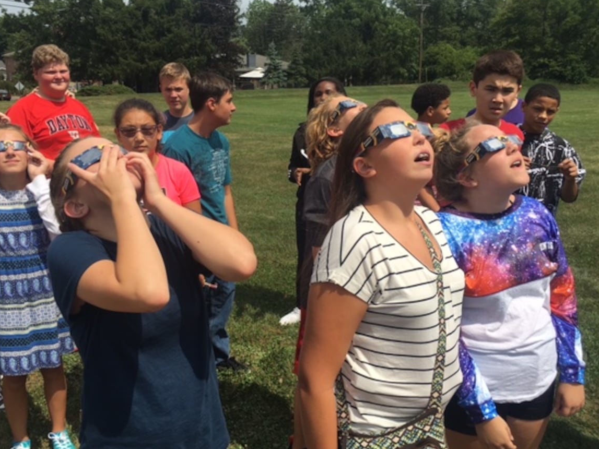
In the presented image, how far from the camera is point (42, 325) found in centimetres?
313

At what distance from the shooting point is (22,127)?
417 centimetres

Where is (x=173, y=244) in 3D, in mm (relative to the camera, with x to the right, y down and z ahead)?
(-409, 65, 1796)

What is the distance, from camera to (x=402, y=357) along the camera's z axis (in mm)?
1737

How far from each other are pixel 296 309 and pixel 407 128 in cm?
387

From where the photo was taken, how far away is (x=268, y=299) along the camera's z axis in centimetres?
589

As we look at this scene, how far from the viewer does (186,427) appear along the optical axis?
178cm

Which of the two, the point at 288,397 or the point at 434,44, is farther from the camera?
the point at 434,44

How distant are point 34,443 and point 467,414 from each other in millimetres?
2828

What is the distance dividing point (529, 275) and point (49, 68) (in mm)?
3833

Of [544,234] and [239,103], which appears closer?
[544,234]

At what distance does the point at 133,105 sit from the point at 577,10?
6964cm

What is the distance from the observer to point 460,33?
79747 millimetres

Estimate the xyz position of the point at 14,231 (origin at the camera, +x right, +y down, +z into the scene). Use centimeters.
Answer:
(-157, 4, 303)

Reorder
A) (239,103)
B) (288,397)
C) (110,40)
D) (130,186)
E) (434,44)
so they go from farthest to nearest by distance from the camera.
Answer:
(434,44)
(110,40)
(239,103)
(288,397)
(130,186)

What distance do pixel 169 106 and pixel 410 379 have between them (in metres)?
4.23

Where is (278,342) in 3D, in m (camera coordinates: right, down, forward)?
(-0.19, 1.03, 4.87)

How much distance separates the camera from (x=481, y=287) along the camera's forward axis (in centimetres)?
208

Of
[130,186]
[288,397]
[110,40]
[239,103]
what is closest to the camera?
[130,186]

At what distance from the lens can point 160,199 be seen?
1.64 meters

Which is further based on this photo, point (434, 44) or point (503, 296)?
point (434, 44)

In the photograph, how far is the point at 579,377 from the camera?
2285 mm

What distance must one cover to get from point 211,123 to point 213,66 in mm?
55225
